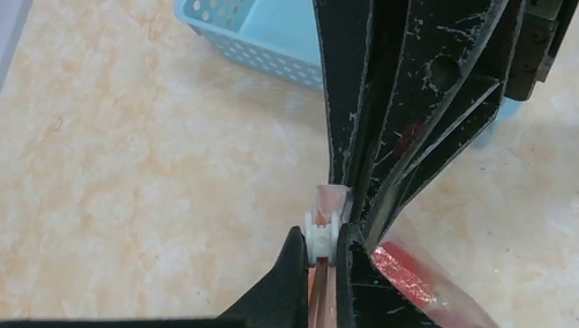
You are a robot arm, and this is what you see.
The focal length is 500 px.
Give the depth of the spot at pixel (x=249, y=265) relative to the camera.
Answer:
~43.5 centimetres
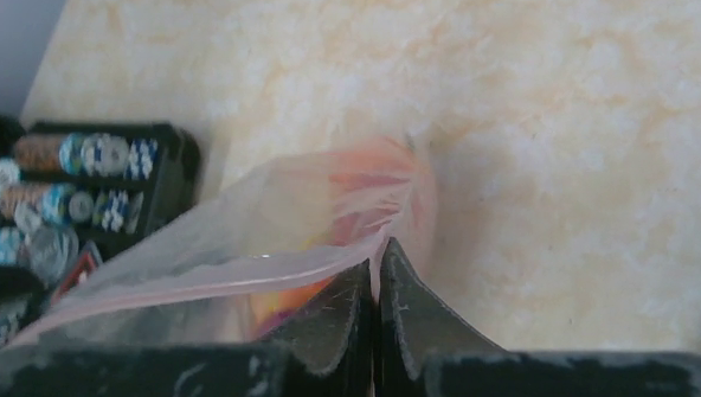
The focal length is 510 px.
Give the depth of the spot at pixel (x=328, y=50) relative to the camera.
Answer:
~50.4 centimetres
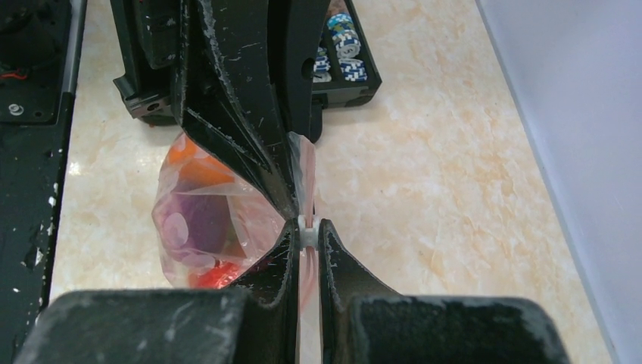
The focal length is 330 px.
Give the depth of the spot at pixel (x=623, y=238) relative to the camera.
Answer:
~47.6 centimetres
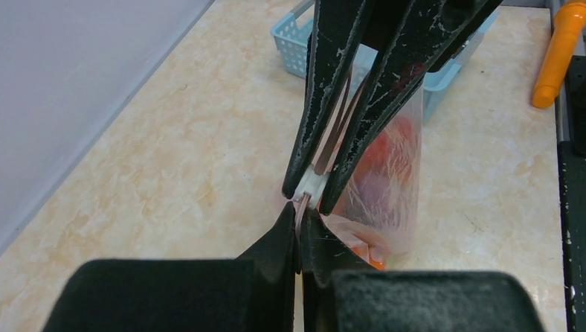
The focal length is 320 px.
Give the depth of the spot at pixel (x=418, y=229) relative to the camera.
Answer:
~39.6 centimetres
